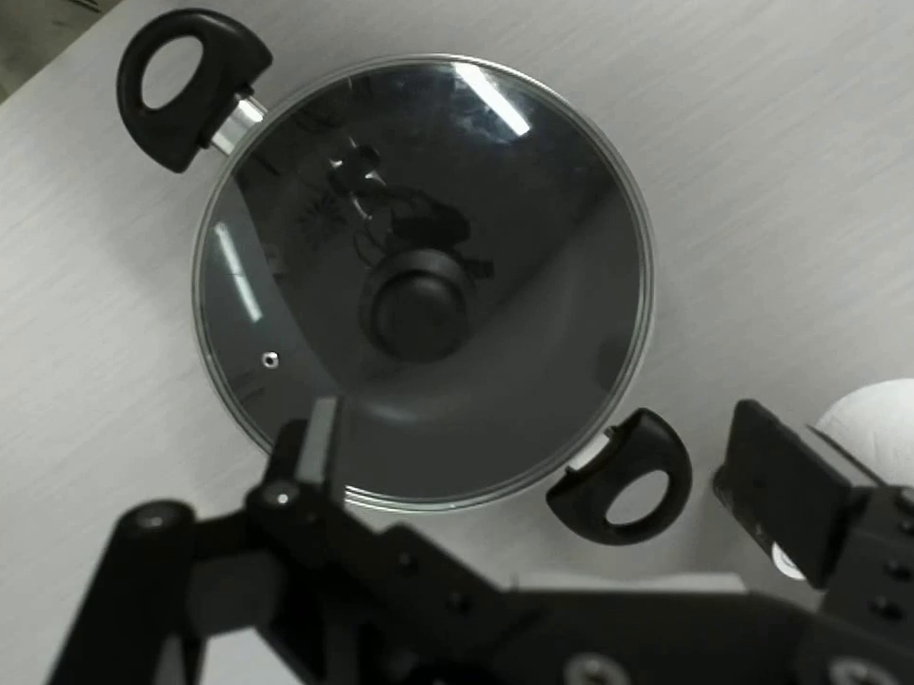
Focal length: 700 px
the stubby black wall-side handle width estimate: 2.2in
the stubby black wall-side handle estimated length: 3.2in
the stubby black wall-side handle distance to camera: 15.5in
